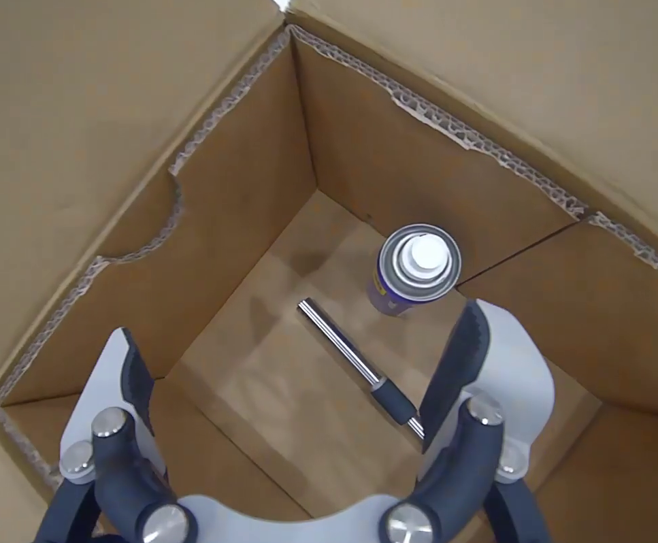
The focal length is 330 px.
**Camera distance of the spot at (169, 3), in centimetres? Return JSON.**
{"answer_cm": 12}

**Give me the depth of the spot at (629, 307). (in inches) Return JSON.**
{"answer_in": 6}

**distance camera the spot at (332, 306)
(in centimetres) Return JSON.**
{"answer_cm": 28}

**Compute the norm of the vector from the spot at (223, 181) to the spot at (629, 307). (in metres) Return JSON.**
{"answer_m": 0.21}

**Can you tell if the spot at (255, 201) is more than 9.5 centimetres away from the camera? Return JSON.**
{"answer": true}

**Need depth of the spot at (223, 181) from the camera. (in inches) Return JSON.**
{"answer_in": 7}

